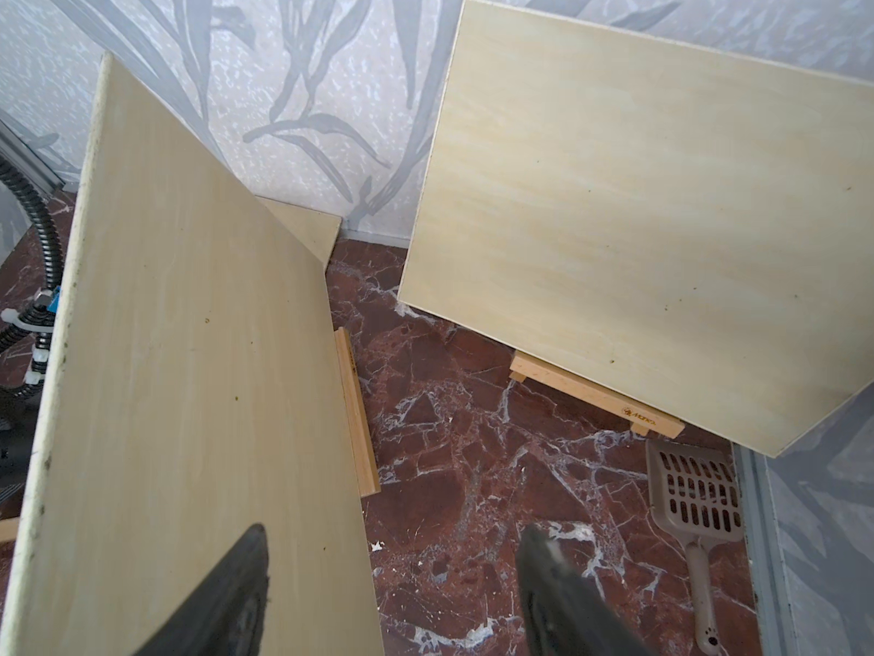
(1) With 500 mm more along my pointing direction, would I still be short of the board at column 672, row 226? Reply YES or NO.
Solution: NO
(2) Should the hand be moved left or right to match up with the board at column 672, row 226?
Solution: Right, judging by the image.
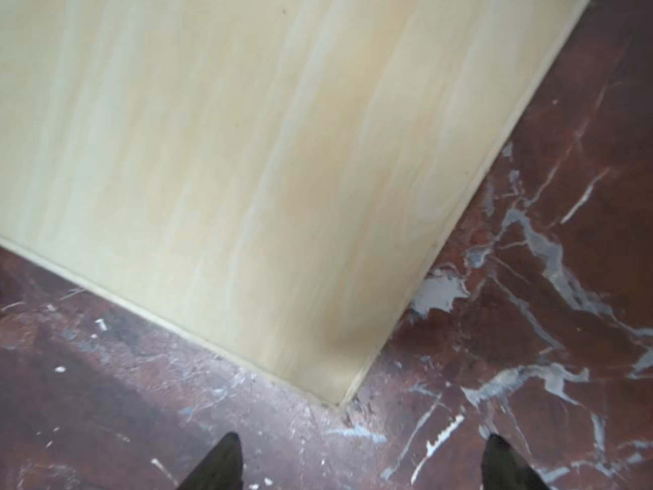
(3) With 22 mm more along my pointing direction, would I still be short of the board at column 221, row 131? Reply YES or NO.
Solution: YES
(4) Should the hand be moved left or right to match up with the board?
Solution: Left, judging by the image.
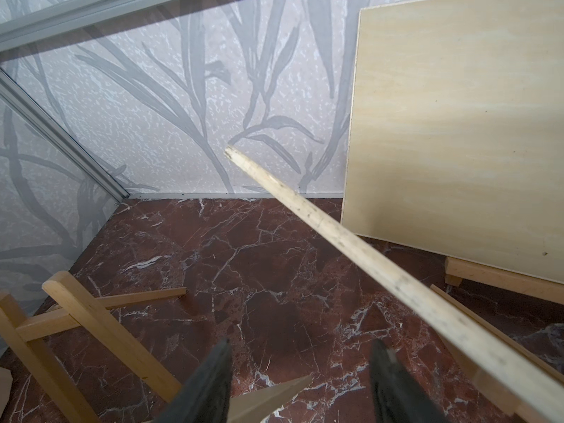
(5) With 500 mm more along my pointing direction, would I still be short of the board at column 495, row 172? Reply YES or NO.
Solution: NO
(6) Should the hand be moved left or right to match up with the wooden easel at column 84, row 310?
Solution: Left, judging by the image.
